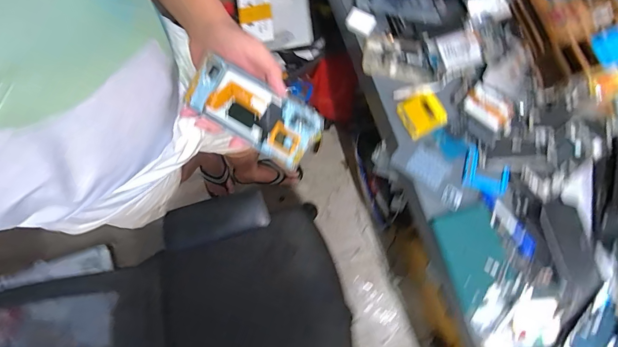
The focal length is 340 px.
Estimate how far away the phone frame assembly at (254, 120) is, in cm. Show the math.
Endpoints: (195, 74), (317, 149)
Physical span ≈ 17.2 cm
Apparent span = √((317 - 195)² + (149 - 74)²) = 143 px
Distance = focal length × physical span / apparent span = 340 × 17.2 / 143 = 40.9 cm
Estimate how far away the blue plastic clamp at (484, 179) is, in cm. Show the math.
Endpoints: (464, 162), (508, 183)
Physical span ≈ 9.5 cm
Apparent span = √((508 - 464)² + (183 - 162)²) = 49 px
Distance = focal length × physical span / apparent span = 340 × 9.5 / 49 = 65.9 cm
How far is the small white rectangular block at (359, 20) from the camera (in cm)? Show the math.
Endpoints: (346, 15), (374, 29)
Physical span ≈ 6.4 cm
Apparent span = √((374 - 346)² + (29 - 15)²) = 31 px
Distance = focal length × physical span / apparent span = 340 × 6.4 / 31 = 70.2 cm
